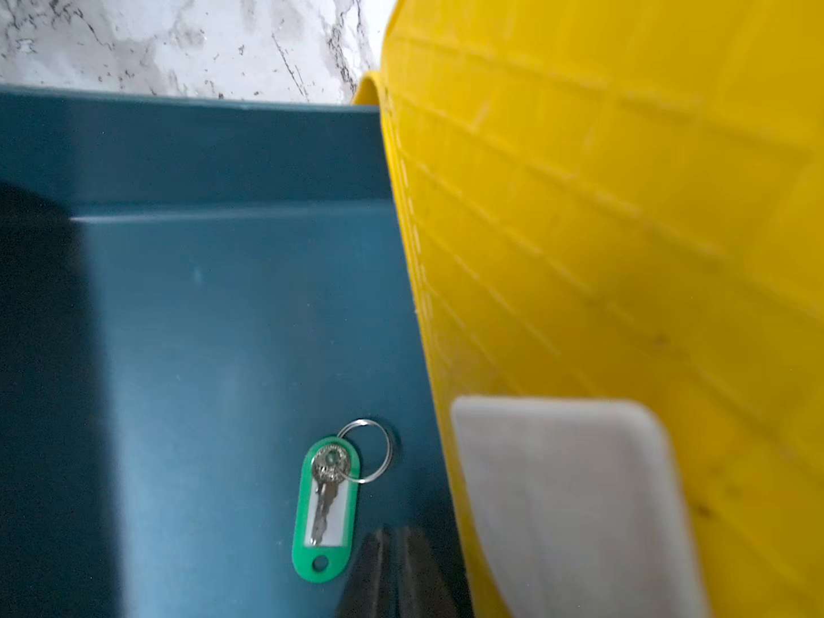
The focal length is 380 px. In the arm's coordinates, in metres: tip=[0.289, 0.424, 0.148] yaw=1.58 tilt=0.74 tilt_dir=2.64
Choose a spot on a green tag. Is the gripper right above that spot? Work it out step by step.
Green tag: pixel (321, 562)
Going straight down, the gripper lands at: (328, 506)
Error right in the image ≈ -0.002 m
Error up in the image ≈ -0.019 m
Image right, in the arm's axes = (cos(yaw), sin(yaw)) = (cos(1.58), sin(1.58)) = (-0.009, 1.000)
Image up, in the arm's axes = (-sin(yaw), cos(yaw)) = (-1.000, -0.009)
Move = error right × image right + error up × image up = -0.002 × (-0.009, 1.000) + (-0.019) × (-1.000, -0.009) = (0.019, -0.002) m
Target = tip + move = (0.289, 0.424) + (0.019, -0.002) = (0.308, 0.422) m
Distance to move = √(0.019² + (-0.002)²) = 0.019 m
Lined up (within 0.02 m)? 0.019 < 0.02, so yes
